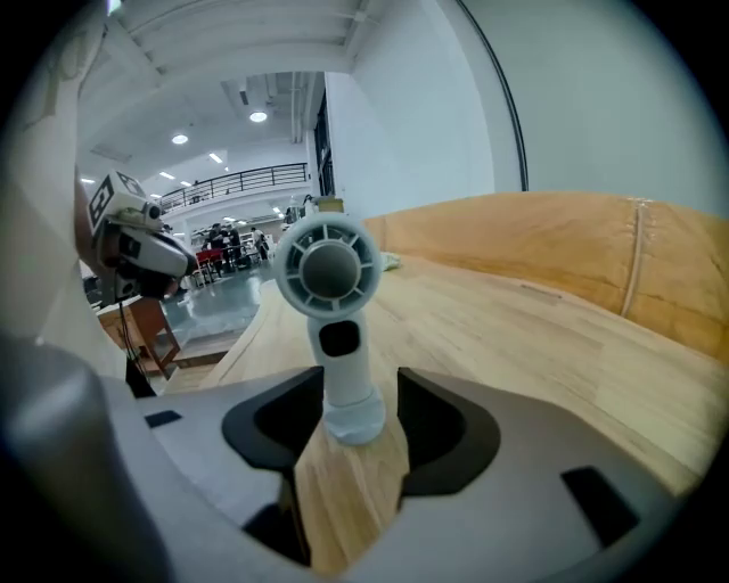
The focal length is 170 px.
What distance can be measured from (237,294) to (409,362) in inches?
118.59

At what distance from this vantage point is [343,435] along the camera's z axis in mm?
117

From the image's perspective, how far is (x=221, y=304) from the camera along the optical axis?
6.742 feet

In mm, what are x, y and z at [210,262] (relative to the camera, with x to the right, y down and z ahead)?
(-3338, -550, 3013)

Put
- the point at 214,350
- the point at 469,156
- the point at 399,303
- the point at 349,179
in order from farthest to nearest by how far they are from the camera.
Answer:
1. the point at 349,179
2. the point at 214,350
3. the point at 469,156
4. the point at 399,303

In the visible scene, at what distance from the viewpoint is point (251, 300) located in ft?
7.006

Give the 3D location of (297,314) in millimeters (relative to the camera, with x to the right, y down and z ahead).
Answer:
(-153, 64, 386)

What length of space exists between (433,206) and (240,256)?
4921 millimetres

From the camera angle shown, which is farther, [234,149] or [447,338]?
[234,149]

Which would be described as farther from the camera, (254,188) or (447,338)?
(254,188)

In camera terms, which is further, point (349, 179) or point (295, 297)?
point (349, 179)

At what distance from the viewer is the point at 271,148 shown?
161.79 inches

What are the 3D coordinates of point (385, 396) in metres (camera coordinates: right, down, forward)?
(0.024, 0.119, 0.168)

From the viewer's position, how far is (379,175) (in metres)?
1.195

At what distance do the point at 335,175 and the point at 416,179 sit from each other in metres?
2.000

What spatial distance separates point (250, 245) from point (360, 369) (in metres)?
5.533

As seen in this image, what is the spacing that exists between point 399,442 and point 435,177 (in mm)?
949

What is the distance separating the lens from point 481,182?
506mm

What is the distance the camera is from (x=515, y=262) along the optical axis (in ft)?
1.426

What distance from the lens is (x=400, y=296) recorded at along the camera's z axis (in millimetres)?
427

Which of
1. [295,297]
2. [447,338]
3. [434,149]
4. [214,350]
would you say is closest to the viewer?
[295,297]

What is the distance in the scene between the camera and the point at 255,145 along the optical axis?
3.855m

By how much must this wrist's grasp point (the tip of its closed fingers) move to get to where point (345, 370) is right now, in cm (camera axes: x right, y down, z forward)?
(-0.5, 0.3, 0.3)

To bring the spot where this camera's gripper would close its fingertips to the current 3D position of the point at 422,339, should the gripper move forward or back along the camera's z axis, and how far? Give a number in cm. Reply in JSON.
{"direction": "forward", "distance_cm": 14.8}

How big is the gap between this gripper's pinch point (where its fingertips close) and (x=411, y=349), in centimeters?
15.7

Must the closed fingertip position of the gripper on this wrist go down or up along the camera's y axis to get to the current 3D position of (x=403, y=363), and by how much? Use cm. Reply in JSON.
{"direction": "down", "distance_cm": 4.7}

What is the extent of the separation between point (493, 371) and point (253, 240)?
17.918 feet
